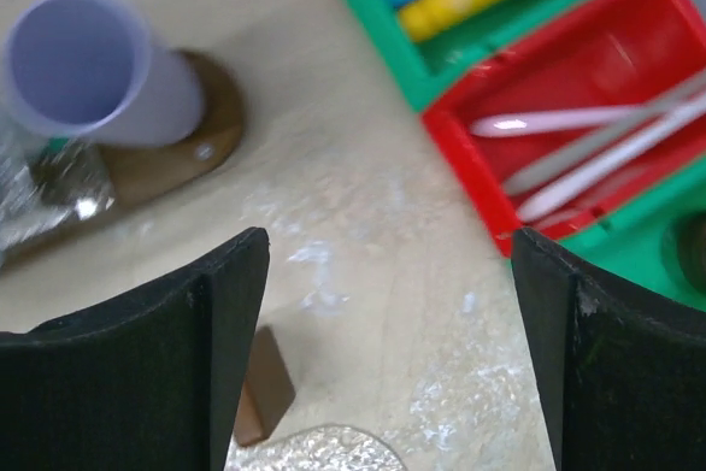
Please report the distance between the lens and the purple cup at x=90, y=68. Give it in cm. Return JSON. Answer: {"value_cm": 29.1}
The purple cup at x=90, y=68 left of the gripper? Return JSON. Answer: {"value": true}
